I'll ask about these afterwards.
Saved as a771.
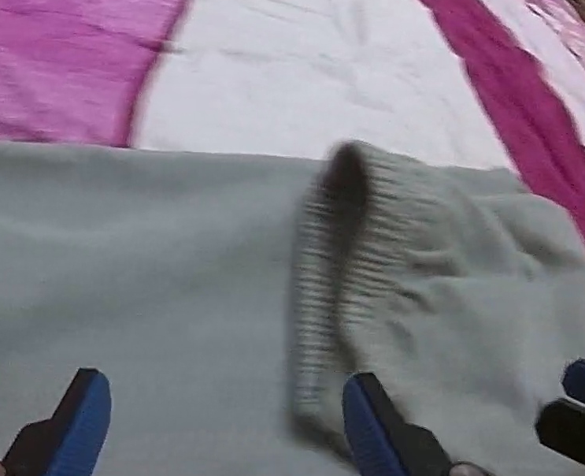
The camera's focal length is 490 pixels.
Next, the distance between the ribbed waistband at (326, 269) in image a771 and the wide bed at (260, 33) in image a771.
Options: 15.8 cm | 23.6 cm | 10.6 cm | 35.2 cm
23.6 cm
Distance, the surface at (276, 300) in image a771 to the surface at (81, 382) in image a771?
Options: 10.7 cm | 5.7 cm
10.7 cm
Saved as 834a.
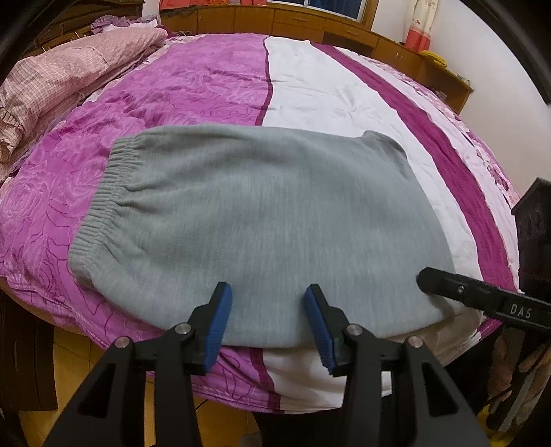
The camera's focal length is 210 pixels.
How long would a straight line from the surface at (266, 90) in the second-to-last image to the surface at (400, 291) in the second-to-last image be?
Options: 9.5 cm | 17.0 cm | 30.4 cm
17.0 cm
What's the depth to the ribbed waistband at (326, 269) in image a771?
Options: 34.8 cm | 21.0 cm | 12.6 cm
21.0 cm
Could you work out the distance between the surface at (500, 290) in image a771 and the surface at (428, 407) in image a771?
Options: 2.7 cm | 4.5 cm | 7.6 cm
7.6 cm
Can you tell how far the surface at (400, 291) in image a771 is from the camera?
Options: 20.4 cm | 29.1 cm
20.4 cm
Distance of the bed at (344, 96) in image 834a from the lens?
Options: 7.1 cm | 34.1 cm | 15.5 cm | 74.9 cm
34.1 cm
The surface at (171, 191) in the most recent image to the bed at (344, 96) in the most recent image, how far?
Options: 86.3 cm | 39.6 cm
39.6 cm
